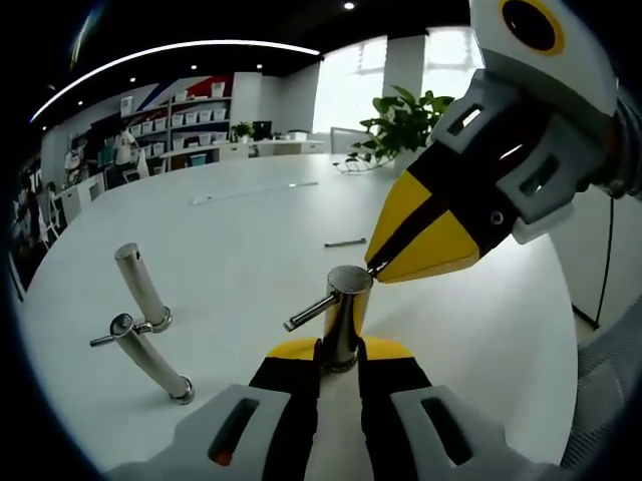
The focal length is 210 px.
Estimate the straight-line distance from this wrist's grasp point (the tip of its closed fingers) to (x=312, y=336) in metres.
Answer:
0.025

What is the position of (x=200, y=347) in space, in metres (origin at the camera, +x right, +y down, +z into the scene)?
(-0.088, 0.067, 0.108)

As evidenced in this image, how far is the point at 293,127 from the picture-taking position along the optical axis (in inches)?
183.88

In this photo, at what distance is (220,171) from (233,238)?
1.675 ft

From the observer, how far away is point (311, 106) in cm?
401.1

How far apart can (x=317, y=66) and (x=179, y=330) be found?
5.316 m

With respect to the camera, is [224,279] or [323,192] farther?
[323,192]

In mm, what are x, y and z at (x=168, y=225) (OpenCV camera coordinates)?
(-252, -29, 250)

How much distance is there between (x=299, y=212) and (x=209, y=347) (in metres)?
0.245

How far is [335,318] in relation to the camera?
0.304 ft

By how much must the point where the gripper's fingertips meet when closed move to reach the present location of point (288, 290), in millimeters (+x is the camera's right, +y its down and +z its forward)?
(-41, -21, 55)

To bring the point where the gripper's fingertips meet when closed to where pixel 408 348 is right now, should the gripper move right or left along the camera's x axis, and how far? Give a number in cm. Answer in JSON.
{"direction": "right", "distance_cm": 4.8}

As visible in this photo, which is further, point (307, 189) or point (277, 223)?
point (307, 189)

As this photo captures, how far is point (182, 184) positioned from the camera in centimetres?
46.8

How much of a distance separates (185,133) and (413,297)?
5.464 metres

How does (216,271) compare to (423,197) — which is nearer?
(423,197)

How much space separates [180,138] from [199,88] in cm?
138.5

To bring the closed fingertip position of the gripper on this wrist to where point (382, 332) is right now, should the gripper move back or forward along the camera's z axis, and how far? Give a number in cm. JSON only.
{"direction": "forward", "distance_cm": 2.4}

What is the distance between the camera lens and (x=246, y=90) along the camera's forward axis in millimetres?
3966

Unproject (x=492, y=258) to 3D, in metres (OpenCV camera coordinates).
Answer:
(0.236, 0.019, 0.254)

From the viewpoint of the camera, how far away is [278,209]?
1.077 ft

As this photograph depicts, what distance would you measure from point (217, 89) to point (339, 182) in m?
5.271

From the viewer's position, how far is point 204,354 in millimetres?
104

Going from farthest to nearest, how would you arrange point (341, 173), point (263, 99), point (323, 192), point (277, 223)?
point (263, 99), point (341, 173), point (323, 192), point (277, 223)

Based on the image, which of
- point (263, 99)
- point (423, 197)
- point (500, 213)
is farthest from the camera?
point (263, 99)

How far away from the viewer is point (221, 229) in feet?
0.826

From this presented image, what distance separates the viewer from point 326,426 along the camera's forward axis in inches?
3.10
